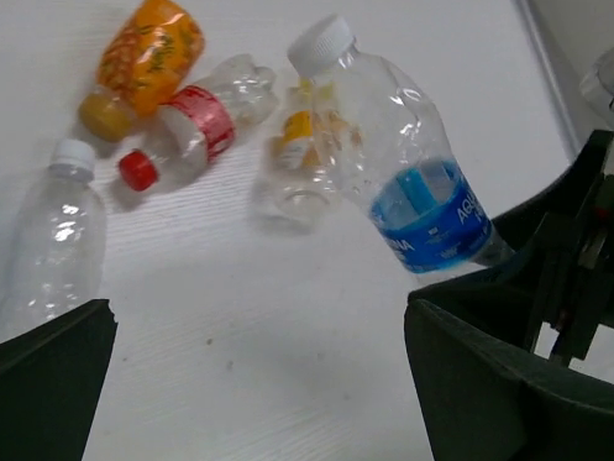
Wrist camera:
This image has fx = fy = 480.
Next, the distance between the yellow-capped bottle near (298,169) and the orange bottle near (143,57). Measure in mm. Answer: That's roughly 179 millimetres.
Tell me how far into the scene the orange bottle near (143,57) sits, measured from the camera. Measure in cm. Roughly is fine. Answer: It's about 37 centimetres away.
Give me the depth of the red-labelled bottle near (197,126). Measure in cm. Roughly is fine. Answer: About 38 centimetres from the camera.
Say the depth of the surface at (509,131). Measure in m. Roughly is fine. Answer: Roughly 0.65 metres.
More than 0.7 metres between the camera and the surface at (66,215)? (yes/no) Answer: no
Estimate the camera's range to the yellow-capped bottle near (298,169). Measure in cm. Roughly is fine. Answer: Around 49 centimetres.
